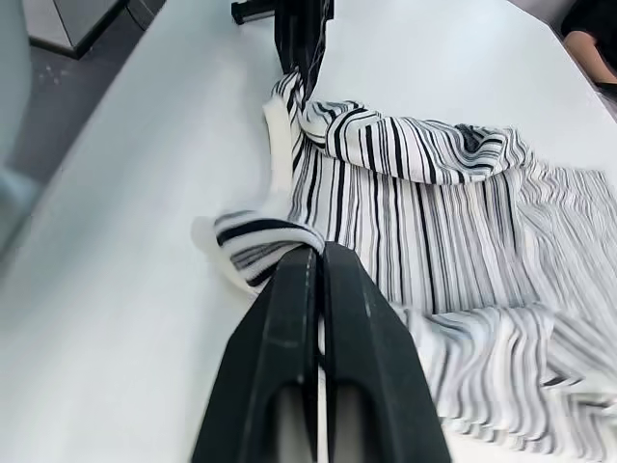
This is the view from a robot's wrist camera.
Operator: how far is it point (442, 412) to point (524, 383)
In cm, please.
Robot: 6.5 centimetres
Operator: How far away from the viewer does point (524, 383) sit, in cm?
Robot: 17.5 centimetres
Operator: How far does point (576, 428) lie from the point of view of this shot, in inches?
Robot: 7.0 inches
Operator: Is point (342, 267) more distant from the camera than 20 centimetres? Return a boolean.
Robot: false
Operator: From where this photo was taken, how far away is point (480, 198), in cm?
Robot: 25.4 centimetres
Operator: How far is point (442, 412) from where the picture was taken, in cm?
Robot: 15.1 centimetres
